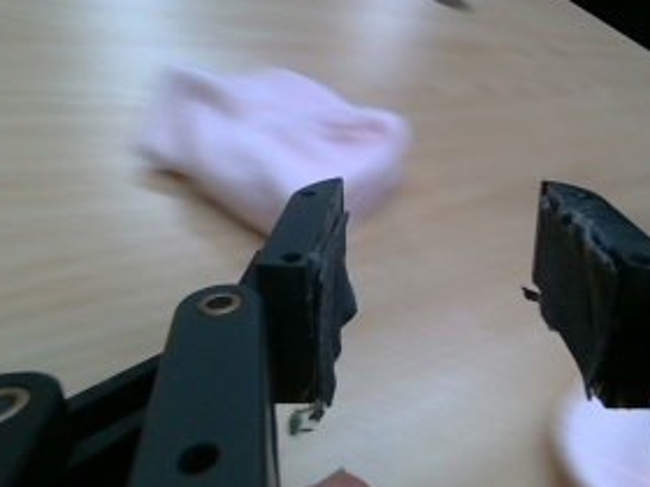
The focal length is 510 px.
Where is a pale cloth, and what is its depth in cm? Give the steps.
Location: (256, 133)
Edges: (155, 101), (383, 195)
Apparent size = sqrt((383 - 155)^2 + (195 - 101)^2) = 247 px
Actual size: about 9.4 cm
Depth = focal length * actual size / apparent size = 510 * 9.4 / 247 = 19.4 cm
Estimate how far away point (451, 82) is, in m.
0.336
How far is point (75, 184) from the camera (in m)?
0.171
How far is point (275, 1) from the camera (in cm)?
34.6
